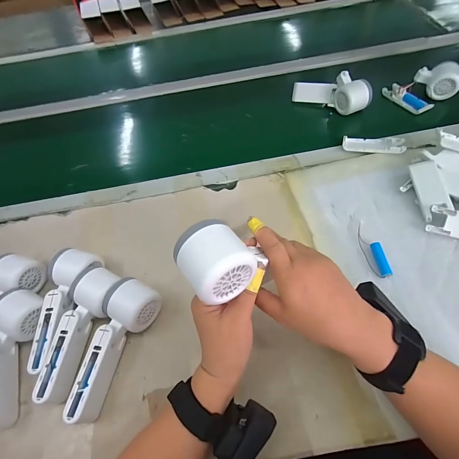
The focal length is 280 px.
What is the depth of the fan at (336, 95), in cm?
59.0
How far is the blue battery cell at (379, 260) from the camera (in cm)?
40.5
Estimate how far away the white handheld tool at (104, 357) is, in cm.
35.2
